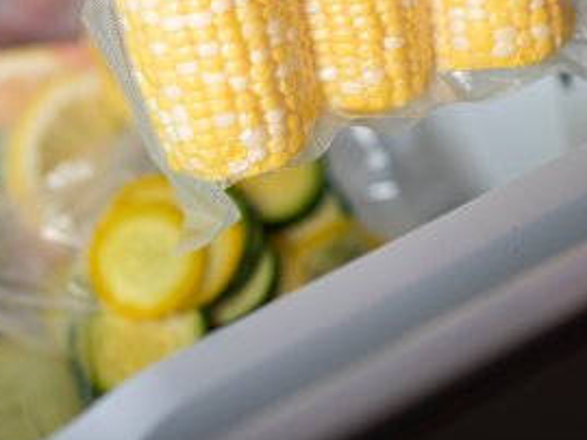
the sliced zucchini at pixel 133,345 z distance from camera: 0.657 m
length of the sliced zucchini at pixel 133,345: 0.042 m
